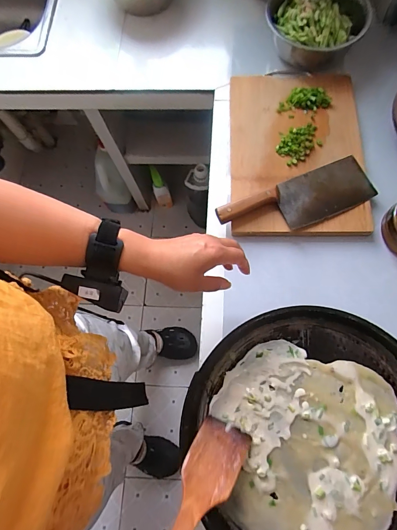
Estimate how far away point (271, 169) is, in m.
0.598
